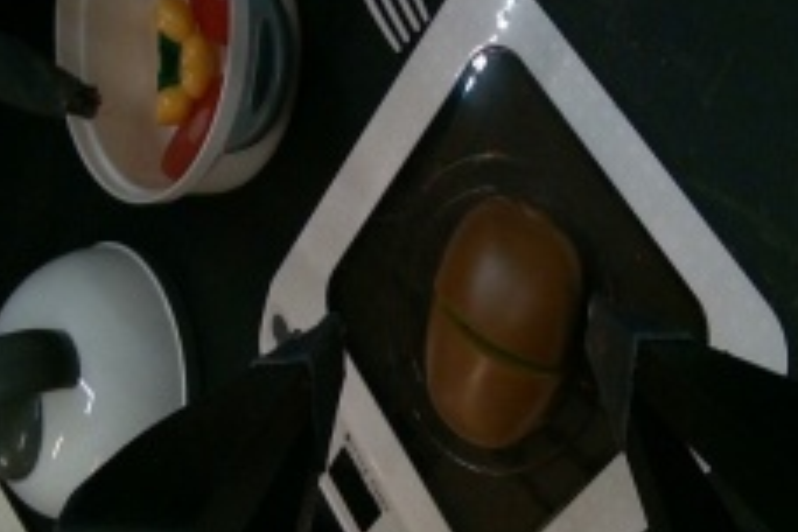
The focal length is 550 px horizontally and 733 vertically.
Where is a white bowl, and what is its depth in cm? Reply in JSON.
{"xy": [103, 19], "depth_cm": 26.5}
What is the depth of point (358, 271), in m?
0.250
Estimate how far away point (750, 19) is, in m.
0.192
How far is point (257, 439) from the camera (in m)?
0.089
